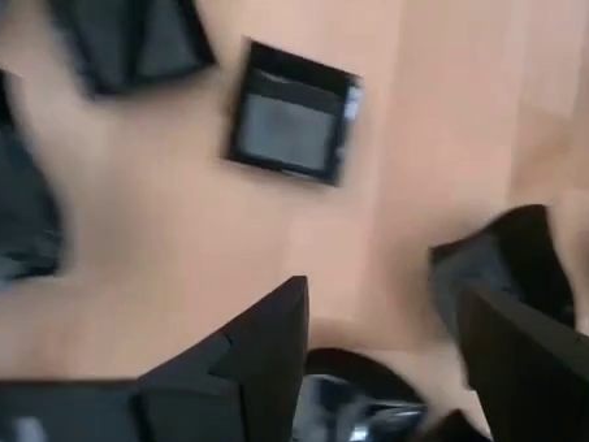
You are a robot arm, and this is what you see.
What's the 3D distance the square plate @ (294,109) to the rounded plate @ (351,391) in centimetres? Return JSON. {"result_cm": 14.5}
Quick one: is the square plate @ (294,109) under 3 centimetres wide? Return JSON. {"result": false}
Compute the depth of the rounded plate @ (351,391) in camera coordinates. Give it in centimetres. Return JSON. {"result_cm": 21.3}
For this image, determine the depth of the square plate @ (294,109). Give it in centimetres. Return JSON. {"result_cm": 21.3}
